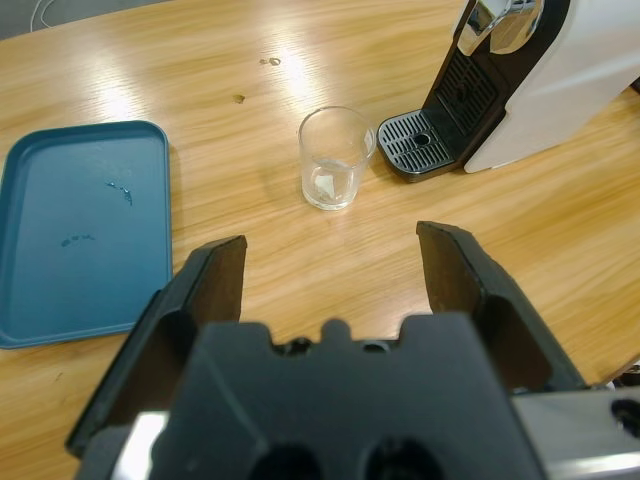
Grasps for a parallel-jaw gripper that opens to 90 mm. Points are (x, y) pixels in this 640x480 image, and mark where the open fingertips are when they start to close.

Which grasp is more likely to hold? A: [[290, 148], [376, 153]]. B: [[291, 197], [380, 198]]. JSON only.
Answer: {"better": "A", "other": "slips"}

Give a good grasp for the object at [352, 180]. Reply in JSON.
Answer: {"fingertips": [[291, 142], [378, 161]]}

